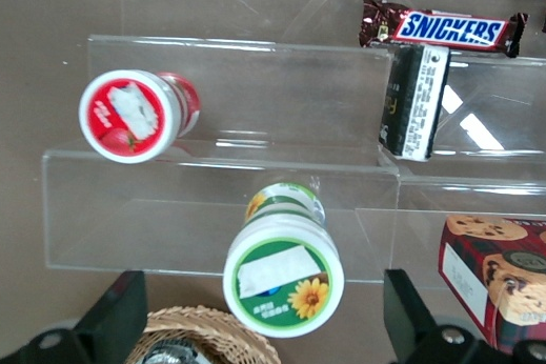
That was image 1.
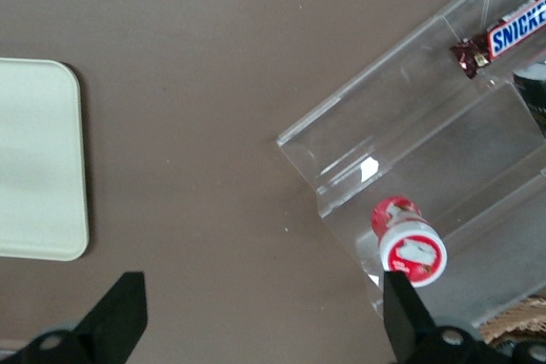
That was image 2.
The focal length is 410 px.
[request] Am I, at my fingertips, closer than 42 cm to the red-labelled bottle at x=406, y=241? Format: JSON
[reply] {"estimate": true}
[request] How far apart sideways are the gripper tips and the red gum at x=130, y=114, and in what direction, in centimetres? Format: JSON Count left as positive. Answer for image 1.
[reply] {"left_cm": 8.5}
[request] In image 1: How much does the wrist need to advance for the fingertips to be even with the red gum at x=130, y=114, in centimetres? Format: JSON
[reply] {"estimate_cm": 8.6}
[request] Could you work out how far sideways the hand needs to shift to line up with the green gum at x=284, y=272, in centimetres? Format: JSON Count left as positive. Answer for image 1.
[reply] {"left_cm": -0.6}
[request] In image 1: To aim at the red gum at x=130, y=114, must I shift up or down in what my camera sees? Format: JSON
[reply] {"estimate": "up"}
